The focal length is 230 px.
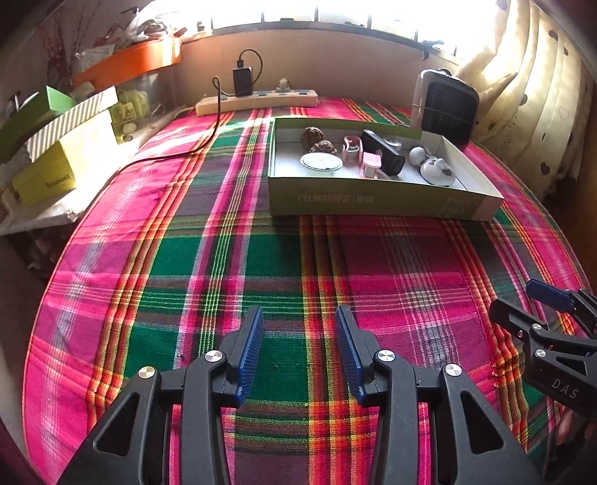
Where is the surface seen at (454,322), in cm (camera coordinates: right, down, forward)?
(10.4, 4.6, 12.4)

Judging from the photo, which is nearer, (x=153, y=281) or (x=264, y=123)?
(x=153, y=281)

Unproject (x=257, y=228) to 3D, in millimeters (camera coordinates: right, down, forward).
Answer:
(-31, -19, 172)

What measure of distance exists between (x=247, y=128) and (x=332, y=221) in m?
0.24

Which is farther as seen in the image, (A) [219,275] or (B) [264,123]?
(B) [264,123]

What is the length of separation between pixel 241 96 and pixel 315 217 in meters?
0.39

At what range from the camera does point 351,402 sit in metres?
0.10

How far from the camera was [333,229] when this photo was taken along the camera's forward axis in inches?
6.83

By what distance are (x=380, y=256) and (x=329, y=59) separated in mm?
575

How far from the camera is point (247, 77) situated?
357mm

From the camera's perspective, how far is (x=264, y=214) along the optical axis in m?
0.18

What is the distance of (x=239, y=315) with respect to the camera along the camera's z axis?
0.13 meters

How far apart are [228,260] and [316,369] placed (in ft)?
0.30

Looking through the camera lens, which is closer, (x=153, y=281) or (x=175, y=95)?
(x=153, y=281)

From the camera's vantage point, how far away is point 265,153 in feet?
0.82

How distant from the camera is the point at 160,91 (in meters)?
0.39

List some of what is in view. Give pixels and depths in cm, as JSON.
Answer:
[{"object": "shallow green-and-white box", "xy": [373, 200], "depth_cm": 16.8}, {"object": "green-based spool", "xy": [321, 163], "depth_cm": 18.8}, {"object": "charger", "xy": [242, 81], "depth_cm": 36.4}, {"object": "pink clip", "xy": [370, 164], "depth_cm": 18.9}]

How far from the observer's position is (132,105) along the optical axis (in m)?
0.34
